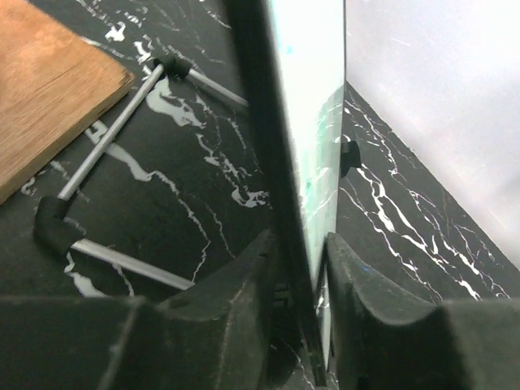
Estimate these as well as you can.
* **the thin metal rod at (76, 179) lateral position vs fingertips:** Left 4 inches.
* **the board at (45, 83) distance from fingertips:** 6 inches.
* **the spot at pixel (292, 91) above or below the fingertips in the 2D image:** Above.
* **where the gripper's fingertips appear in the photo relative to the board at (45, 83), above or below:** Below.
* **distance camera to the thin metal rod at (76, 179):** 7 inches.
